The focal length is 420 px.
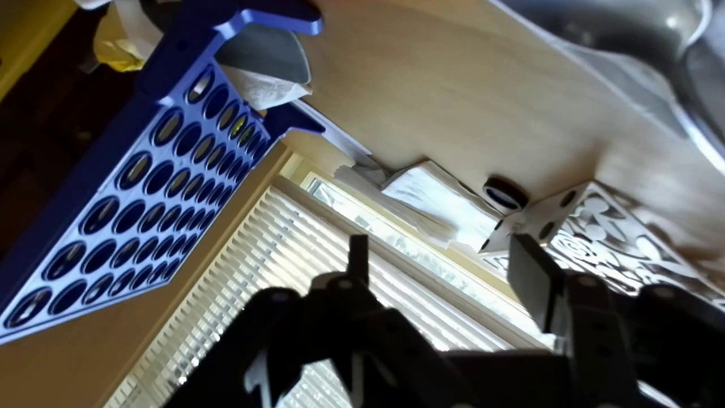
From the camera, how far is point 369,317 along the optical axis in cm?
9.9

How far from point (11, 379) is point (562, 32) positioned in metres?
1.253

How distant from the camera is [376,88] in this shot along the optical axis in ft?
0.904

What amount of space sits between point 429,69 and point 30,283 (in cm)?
23.2

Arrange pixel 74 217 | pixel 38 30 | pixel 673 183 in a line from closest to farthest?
pixel 673 183 < pixel 74 217 < pixel 38 30

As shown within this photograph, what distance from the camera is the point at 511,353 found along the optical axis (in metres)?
0.096

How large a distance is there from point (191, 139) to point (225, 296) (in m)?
0.692

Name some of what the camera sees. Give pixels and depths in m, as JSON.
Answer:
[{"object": "napkin holder", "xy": [600, 243], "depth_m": 0.269}]

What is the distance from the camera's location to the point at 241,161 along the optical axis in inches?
16.01

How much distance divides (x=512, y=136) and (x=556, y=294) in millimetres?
115

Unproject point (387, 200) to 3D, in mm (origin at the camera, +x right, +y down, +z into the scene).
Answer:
(25, -8, 475)

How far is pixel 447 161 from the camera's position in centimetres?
31.5

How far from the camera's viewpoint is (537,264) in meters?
0.138

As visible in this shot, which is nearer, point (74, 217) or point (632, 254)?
point (74, 217)

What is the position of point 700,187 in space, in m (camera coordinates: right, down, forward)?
(0.133, -0.008, 0.165)

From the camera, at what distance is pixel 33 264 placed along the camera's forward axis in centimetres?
21.0

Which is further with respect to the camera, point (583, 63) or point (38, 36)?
point (38, 36)

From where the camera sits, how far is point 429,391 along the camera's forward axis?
7.4 cm
